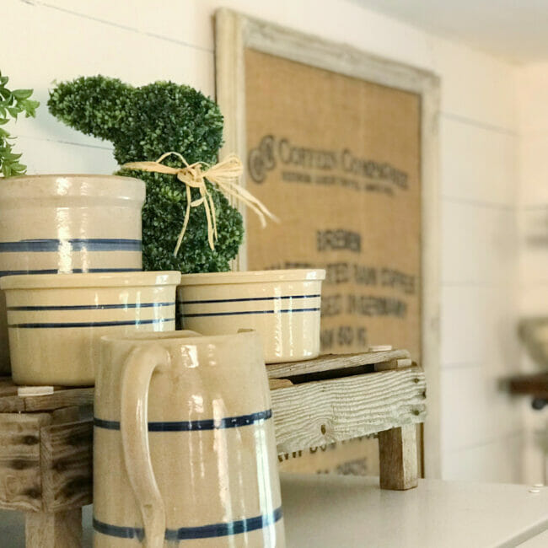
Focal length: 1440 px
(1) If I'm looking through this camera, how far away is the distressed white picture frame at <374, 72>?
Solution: 9.3 feet
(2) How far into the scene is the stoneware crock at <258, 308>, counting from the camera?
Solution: 4.5 feet
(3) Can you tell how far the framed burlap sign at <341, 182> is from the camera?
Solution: 9.0 feet
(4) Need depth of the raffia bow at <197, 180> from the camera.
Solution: 4.7 feet
